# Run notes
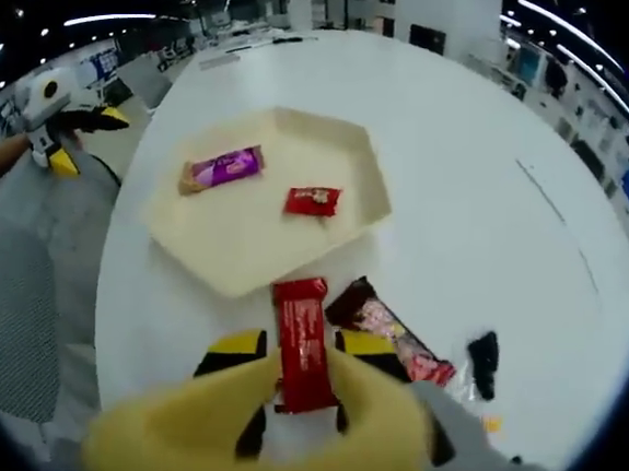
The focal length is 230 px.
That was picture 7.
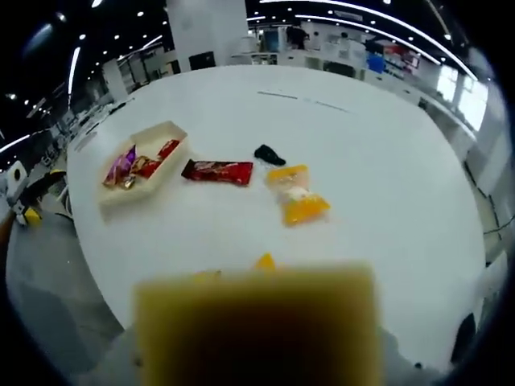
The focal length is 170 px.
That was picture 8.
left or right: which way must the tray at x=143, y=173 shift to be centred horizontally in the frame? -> right
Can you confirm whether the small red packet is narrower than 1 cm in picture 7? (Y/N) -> N
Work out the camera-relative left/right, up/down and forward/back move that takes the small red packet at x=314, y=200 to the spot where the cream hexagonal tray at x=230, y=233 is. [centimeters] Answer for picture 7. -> left: 6.8, down: 2.6, forward: 0.4
